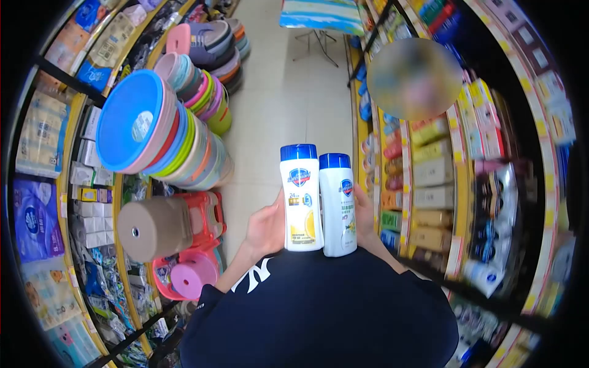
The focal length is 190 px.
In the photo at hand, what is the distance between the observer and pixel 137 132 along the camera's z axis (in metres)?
0.496

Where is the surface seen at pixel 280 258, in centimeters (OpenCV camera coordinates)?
(-1.7, 10.0, 25.7)

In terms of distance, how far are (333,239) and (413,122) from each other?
61.3 cm

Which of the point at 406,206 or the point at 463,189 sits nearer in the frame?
the point at 463,189

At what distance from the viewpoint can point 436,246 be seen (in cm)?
42.1

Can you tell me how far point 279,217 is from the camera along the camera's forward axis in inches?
11.24

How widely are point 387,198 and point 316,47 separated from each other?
4.716 ft

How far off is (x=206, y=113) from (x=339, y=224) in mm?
999

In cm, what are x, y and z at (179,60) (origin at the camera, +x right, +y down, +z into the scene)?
(-53.3, -60.4, 60.8)

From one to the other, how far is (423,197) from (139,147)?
0.901 meters

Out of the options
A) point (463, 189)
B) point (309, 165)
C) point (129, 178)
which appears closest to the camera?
point (309, 165)

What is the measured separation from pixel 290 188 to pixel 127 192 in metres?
0.988

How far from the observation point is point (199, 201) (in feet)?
3.206

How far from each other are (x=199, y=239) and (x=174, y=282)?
29.9cm

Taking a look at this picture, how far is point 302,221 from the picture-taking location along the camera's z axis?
257 millimetres

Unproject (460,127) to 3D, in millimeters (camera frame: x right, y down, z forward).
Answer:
(444, -161, 324)

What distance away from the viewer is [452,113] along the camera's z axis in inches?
13.46

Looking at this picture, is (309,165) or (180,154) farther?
(180,154)

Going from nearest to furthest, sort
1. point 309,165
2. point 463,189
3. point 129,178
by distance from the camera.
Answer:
point 309,165
point 463,189
point 129,178

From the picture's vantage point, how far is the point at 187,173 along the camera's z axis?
74.1 centimetres

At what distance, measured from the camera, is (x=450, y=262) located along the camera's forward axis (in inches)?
12.87

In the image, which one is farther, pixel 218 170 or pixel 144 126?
pixel 218 170

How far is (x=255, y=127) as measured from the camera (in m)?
1.397
